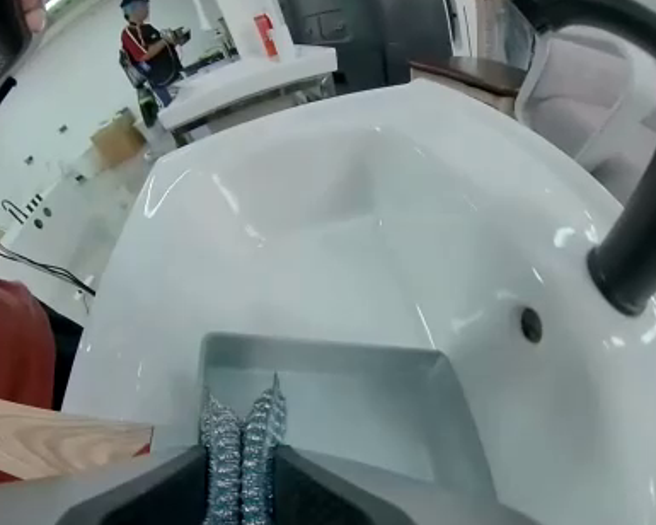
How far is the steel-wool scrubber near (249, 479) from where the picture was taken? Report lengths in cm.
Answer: I'd say 7.2 cm.
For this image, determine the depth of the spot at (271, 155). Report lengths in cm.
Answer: I'd say 28.5 cm.
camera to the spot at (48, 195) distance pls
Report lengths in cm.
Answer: Close to 162.1 cm.
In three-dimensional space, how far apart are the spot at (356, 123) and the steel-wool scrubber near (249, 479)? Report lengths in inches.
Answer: 12.7 in or so.
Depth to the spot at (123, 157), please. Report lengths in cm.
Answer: About 320.7 cm from the camera.
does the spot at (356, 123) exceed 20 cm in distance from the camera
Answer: Yes.
